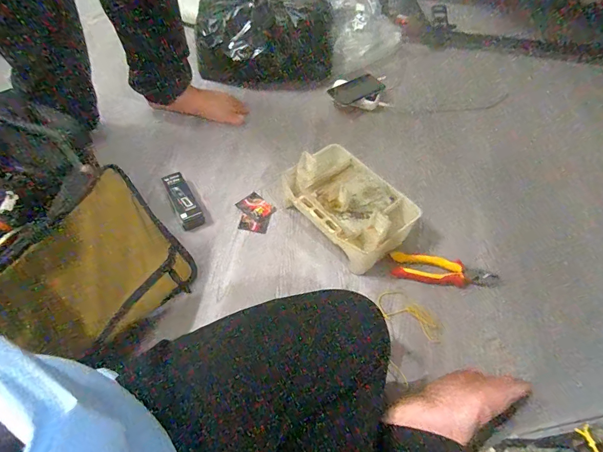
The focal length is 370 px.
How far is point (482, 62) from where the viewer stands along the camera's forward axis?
1.07 metres

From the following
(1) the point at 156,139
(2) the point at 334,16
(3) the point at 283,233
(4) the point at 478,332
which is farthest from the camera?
(2) the point at 334,16

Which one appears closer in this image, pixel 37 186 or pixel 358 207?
pixel 37 186

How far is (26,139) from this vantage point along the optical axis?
56.2 centimetres

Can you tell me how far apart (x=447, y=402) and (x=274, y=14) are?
0.97 meters

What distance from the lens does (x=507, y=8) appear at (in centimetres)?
113.8

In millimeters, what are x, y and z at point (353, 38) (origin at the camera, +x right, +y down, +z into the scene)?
(148, -540, 1073)

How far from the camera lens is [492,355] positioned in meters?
0.63

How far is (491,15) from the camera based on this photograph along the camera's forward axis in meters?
1.15

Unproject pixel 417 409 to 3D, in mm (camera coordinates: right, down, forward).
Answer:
(160, 253, 518)

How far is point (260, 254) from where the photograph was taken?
72.8 centimetres

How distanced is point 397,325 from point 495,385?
16.5 centimetres

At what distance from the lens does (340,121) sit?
978 millimetres

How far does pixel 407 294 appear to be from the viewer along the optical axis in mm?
688

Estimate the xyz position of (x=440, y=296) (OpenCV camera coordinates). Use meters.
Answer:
(0.253, 0.130, 0.686)

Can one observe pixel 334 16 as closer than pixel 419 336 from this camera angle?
No

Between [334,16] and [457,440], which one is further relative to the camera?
[334,16]

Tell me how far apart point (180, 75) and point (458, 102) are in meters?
0.73

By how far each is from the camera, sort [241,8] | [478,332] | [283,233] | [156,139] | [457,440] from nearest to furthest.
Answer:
[457,440] < [478,332] < [283,233] < [156,139] < [241,8]

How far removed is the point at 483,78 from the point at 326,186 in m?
0.64

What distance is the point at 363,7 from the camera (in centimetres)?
109.6

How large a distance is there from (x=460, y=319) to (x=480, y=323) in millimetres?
33

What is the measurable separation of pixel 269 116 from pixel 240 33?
0.23m
